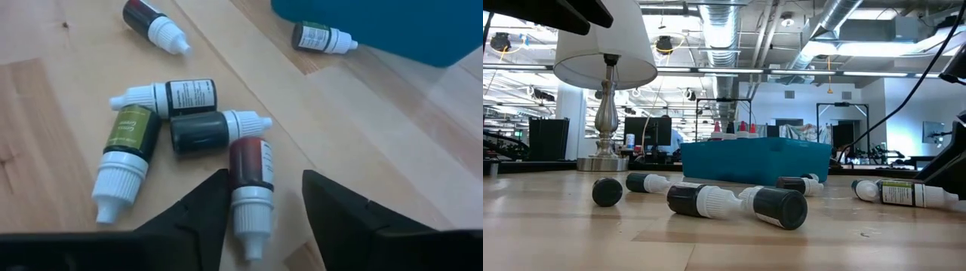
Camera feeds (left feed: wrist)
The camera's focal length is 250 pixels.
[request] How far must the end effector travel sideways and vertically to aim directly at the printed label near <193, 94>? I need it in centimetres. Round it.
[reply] 3 to the left; 3 up
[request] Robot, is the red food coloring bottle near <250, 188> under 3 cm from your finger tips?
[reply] yep
